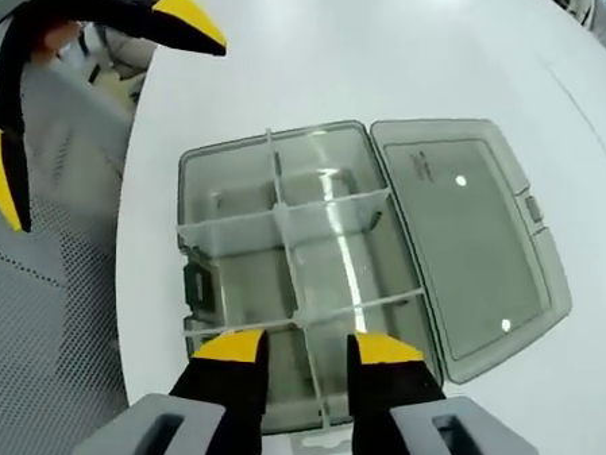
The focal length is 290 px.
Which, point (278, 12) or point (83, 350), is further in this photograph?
point (278, 12)

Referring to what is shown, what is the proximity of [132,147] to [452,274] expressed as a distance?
0.911 feet

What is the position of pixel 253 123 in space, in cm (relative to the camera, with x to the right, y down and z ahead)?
(-4.3, -8.7, 22.7)

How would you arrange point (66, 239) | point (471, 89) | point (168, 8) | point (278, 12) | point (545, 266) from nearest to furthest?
point (168, 8), point (545, 266), point (66, 239), point (471, 89), point (278, 12)

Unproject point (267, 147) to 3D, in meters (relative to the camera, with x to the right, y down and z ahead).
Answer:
(-0.022, -0.049, 0.170)

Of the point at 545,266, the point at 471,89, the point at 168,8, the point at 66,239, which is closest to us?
the point at 168,8

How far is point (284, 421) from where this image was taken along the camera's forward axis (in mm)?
112

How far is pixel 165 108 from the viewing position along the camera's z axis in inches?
9.59

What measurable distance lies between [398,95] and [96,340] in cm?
34.0

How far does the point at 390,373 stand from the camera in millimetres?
80

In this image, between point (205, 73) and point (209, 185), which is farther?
point (205, 73)

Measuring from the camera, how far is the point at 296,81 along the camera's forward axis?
0.803 ft

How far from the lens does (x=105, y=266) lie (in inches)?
8.23

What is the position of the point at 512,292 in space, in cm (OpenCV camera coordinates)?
(12.8, 4.3, 13.9)

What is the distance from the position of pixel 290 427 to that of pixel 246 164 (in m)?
0.156

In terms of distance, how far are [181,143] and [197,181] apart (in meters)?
0.079

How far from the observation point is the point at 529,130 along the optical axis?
0.217 m

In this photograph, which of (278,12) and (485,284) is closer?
(485,284)

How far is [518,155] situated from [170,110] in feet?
1.115

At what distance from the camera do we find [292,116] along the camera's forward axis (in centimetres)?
22.8

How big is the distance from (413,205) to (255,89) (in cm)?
18.0

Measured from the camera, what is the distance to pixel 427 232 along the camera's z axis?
0.155 meters

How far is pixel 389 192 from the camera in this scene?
5.56 inches
